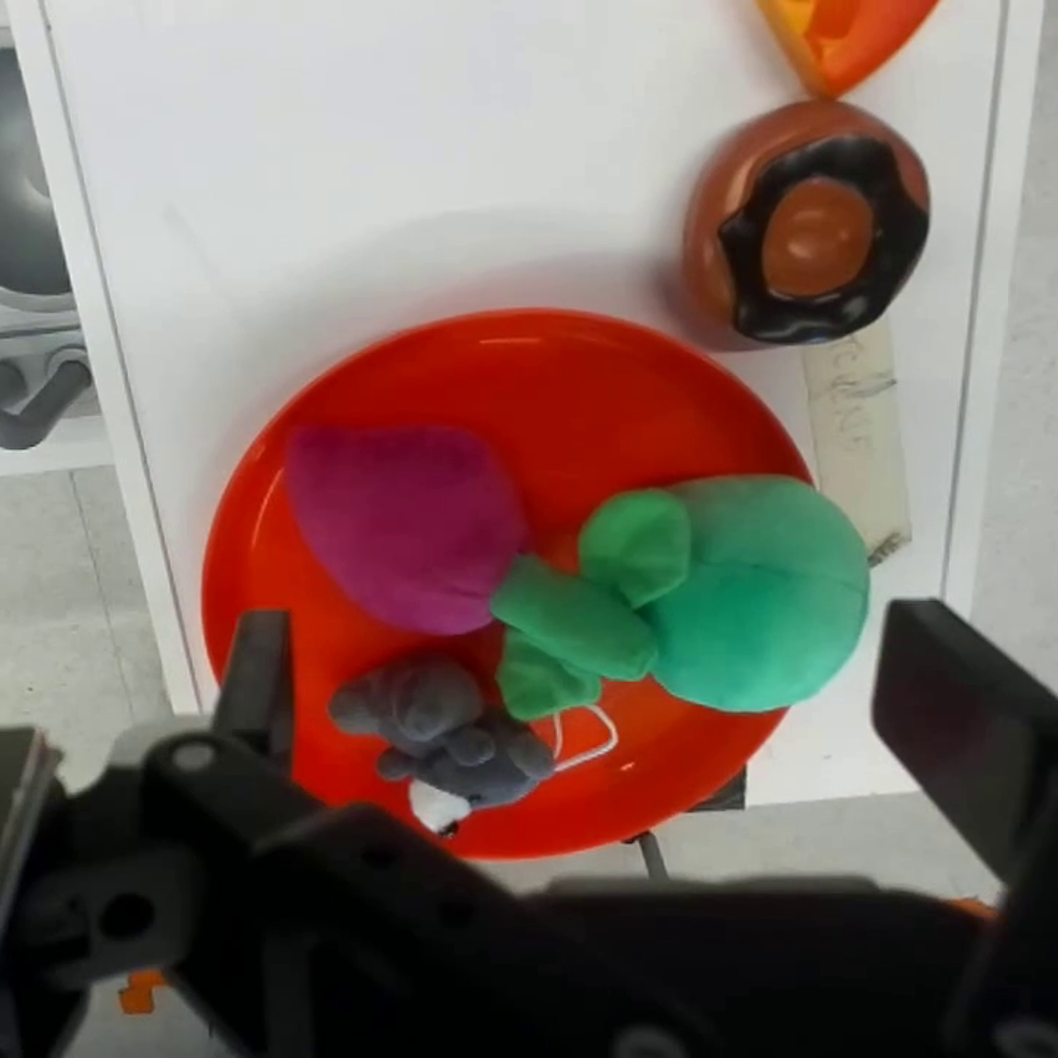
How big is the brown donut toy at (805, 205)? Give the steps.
Actual size ~ 6.0 cm
Edge pixels: (805, 102), (805, 343)
Size in the image = 343 - 102 = 241 px
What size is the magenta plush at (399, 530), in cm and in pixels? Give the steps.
Actual size ~ 6.2 cm
Edge pixels: (300, 530), (526, 530)
Size in the image = 526 - 300 = 226 px
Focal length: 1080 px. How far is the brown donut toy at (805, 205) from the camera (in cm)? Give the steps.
Distance = focal length * actual size / size in the image = 1080 * 6.0 / 241 = 26.9 cm
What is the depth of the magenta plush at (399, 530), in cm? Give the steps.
Distance = focal length * actual size / size in the image = 1080 * 6.2 / 226 = 29.6 cm
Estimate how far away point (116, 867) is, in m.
0.111
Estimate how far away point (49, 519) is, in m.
1.233
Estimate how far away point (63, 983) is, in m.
0.109
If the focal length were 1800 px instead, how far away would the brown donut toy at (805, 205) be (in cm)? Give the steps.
Distance = focal length * actual size / size in the image = 1800 * 6.0 / 241 = 44.8 cm
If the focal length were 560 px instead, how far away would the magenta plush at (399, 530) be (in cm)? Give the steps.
Distance = focal length * actual size / size in the image = 560 * 6.2 / 226 = 15.4 cm
